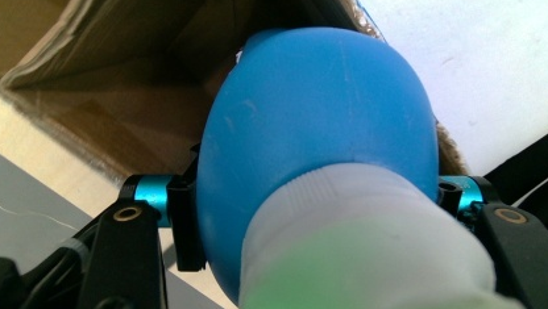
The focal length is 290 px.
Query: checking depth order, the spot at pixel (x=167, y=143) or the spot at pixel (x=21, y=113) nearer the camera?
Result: spot at pixel (x=21, y=113)
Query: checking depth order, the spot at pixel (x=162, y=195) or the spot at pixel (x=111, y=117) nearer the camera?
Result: spot at pixel (x=162, y=195)
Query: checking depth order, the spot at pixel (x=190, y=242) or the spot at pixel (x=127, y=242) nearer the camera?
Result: spot at pixel (x=127, y=242)
